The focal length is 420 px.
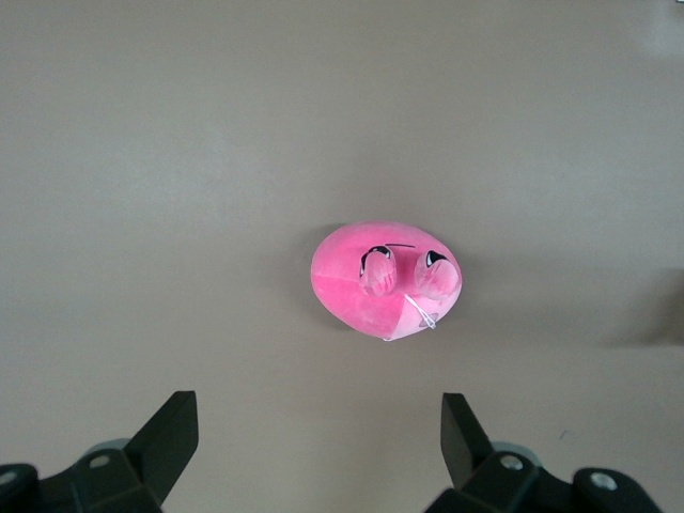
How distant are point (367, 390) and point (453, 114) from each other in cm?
42.3

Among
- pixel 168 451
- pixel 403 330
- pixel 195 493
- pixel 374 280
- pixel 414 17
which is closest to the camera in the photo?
pixel 168 451

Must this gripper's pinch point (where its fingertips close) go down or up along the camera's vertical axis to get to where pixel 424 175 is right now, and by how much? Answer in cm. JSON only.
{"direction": "up", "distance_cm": 18.5}

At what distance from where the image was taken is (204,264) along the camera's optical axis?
0.598m

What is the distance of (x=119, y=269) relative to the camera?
59.5 centimetres

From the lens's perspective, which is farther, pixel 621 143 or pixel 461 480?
pixel 621 143

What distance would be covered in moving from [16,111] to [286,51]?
38.2 centimetres

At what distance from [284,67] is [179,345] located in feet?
1.401

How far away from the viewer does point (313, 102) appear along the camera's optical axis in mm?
577

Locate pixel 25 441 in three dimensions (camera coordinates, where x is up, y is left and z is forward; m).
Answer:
(-0.272, 0.482, 0.619)

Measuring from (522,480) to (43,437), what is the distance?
752 mm

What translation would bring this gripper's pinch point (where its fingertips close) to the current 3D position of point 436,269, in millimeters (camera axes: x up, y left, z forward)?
(53, -107, 274)

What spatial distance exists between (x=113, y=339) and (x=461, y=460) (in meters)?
0.612

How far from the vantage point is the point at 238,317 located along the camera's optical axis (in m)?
0.609

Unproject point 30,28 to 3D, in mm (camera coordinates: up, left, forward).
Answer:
(313, 424, 555)

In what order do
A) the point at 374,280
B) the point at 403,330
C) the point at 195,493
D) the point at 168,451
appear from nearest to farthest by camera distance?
the point at 168,451
the point at 374,280
the point at 403,330
the point at 195,493

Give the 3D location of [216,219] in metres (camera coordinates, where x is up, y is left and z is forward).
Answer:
(0.059, 0.184, 0.592)

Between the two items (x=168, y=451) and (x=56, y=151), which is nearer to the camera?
(x=168, y=451)

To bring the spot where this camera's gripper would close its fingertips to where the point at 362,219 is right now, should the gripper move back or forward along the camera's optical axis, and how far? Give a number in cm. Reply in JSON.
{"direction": "forward", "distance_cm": 43.4}

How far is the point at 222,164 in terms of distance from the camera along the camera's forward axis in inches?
22.96

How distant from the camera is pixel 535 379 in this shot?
0.633 meters

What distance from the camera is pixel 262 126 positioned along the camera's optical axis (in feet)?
1.900

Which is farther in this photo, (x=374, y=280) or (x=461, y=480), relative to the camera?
(x=374, y=280)

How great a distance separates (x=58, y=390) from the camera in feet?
2.007

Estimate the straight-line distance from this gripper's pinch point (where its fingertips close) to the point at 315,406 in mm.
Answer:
491

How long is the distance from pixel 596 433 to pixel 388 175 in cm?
51.9

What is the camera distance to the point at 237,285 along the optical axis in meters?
0.603
